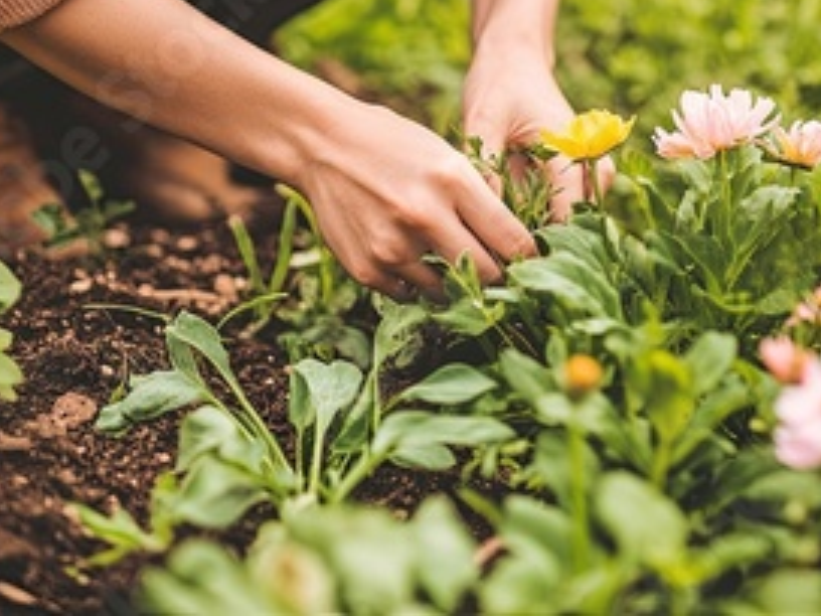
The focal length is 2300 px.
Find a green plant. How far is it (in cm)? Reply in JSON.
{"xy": [273, 454], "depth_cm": 111.2}
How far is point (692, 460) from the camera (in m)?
1.030
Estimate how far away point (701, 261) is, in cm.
112.7
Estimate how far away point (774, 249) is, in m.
1.150
